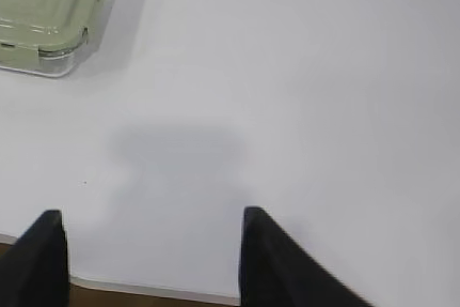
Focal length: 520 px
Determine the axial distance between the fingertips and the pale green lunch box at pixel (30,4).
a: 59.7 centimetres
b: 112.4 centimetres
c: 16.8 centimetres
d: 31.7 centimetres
d: 31.7 centimetres
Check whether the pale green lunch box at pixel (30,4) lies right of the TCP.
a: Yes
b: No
b: No
